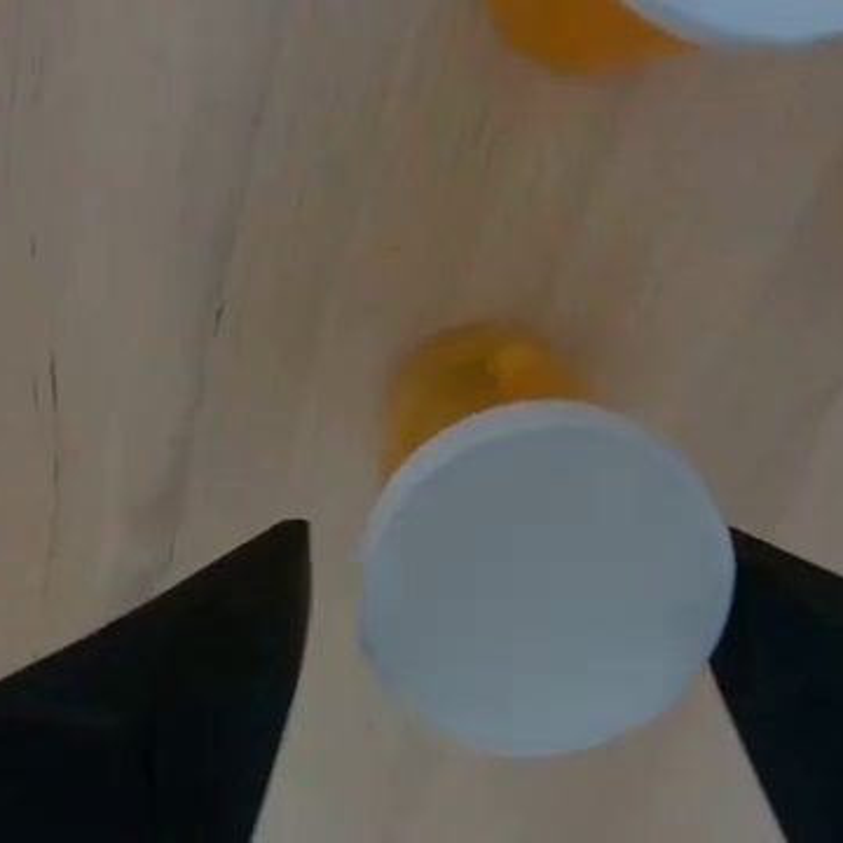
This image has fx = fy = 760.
How wide is the white cap at <549, 558>, for grasping purposes? Answer in centimetres. A rough figure will do. Return JSON.
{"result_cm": 4}
